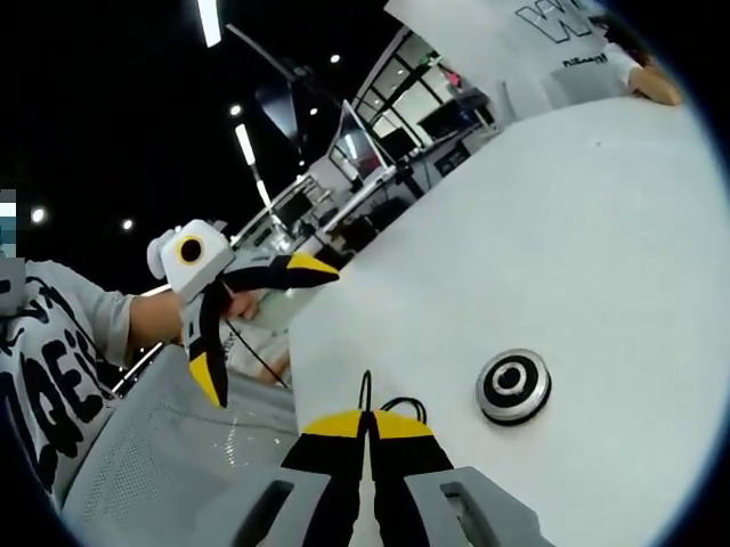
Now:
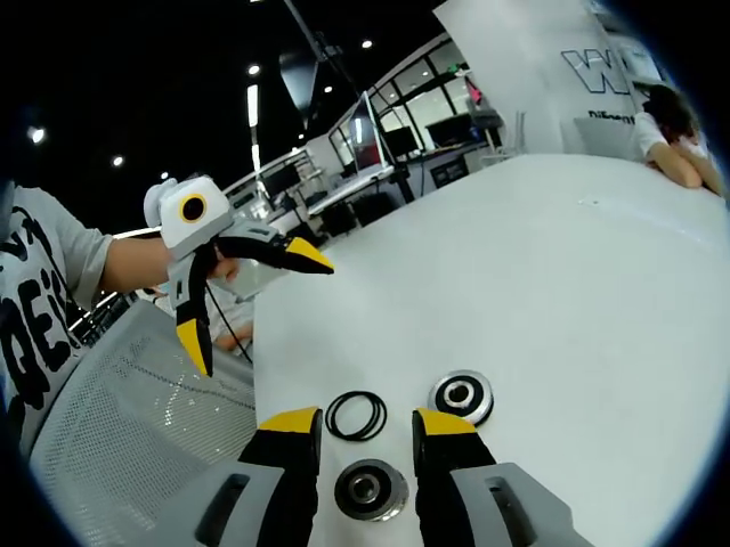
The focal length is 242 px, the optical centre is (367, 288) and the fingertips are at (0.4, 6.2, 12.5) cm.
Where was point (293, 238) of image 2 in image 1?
[293, 255]
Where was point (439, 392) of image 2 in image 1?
[487, 380]
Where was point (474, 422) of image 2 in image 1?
[533, 407]
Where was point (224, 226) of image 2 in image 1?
[226, 262]
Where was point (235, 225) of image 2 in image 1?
[238, 258]
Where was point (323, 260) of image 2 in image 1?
[326, 268]
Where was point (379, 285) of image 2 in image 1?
[403, 285]
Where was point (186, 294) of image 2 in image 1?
[197, 332]
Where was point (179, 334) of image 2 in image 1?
[192, 370]
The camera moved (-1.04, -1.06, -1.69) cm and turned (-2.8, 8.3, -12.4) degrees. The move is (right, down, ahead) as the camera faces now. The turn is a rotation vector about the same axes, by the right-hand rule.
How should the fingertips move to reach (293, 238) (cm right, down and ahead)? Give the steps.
Match in image 1: (293, 255)
Lens distortion: too large to triangulate
Depth ~ 21.0 cm
Right of the camera ~ -6.8 cm
Down from the camera ~ -4.6 cm
Offset = (right, down, depth) - fingertips = (-6.8, -4.6, 21.0) - (0.4, 6.2, 12.5) = (-7.2, -10.8, 8.5) cm
Between the fingers? no
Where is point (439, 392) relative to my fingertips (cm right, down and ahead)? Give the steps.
Match in image 1: (487, 380)
Lens distortion: too large to triangulate
Depth ~ 13.9 cm
Right of the camera ~ 4.6 cm
Down from the camera ~ 6.6 cm
Offset = (right, down, depth) - fingertips = (4.6, 6.6, 13.9) - (0.4, 6.2, 12.5) = (4.2, 0.4, 1.4) cm
Between the fingers? maybe
